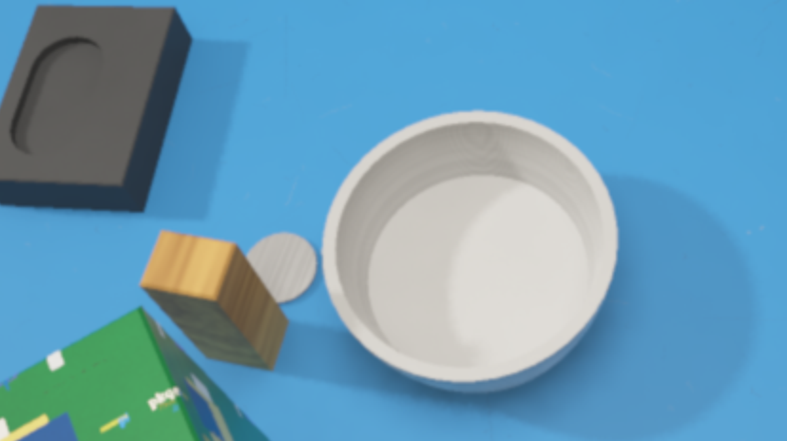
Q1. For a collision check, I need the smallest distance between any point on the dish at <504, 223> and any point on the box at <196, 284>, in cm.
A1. 2

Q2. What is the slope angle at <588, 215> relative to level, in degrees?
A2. 79

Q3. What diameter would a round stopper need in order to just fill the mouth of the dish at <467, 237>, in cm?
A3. 8

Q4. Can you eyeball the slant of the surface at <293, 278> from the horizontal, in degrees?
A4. 0

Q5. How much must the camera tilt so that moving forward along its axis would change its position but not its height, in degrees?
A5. 62

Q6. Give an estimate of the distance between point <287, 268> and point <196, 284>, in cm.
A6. 6

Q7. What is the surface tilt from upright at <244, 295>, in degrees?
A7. 0

